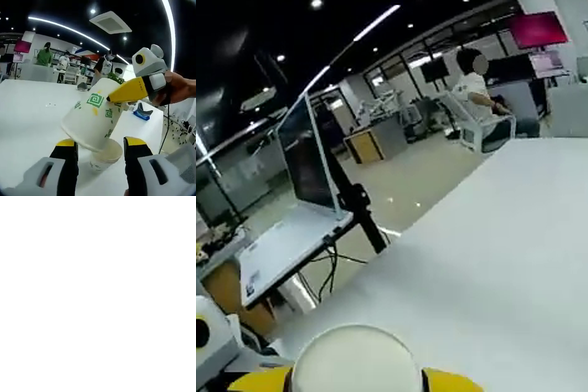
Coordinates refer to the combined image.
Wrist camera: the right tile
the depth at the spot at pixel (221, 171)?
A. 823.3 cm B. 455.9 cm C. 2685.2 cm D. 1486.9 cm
B.
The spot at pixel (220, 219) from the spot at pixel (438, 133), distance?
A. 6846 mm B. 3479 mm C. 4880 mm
C.
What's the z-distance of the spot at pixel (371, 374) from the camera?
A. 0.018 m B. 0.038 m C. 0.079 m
C.
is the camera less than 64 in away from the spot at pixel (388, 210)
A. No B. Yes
A.
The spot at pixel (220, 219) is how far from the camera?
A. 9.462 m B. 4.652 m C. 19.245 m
B.
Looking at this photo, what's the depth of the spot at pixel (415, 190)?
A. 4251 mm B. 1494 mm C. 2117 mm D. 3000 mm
D.
